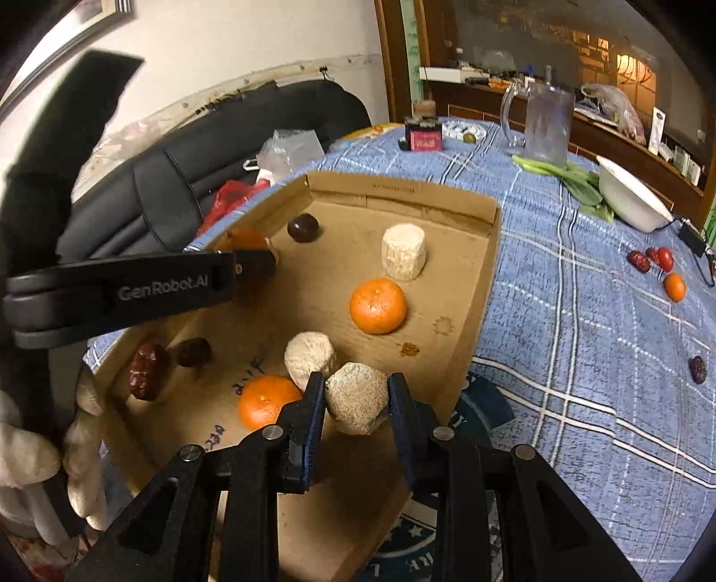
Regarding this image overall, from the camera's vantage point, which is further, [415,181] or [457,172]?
[457,172]

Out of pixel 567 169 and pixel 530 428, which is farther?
pixel 567 169

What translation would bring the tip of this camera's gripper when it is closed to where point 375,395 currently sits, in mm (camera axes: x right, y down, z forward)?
(8, -1, -21)

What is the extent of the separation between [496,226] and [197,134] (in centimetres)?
107.1

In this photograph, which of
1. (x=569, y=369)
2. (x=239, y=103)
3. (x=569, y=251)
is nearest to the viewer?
(x=569, y=369)

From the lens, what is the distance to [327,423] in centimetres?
13.6

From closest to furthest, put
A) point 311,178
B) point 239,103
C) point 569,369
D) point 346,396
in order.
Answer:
point 346,396
point 569,369
point 311,178
point 239,103

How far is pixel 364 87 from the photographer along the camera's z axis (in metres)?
1.162

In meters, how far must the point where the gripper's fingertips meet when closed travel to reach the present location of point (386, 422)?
0.027

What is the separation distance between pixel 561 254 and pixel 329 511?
0.882 feet

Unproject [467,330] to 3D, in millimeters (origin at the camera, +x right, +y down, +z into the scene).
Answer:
(66, 12, 149)

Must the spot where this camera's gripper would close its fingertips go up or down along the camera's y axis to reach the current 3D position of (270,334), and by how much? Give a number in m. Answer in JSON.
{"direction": "up", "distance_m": 0.020}

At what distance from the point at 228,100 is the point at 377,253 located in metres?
1.167

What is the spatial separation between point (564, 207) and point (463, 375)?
0.953ft

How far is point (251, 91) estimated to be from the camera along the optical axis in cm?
86.2

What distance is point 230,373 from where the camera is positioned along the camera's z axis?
0.531 feet

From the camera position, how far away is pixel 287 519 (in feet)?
0.342

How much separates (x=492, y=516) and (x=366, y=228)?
23.7 centimetres

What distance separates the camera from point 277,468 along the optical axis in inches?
2.69

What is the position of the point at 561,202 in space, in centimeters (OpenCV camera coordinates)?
(26.2, -13.4, 25.3)

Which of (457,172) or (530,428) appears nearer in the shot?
(530,428)

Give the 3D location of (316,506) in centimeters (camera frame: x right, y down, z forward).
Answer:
(-1.8, 9.7, 10.9)

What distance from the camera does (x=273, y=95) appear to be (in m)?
0.855

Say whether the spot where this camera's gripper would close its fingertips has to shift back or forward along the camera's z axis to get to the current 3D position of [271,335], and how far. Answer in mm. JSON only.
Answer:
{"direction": "forward", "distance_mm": 48}

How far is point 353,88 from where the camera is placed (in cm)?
113.7

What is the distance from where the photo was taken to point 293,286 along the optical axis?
0.205 m

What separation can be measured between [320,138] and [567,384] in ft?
3.895
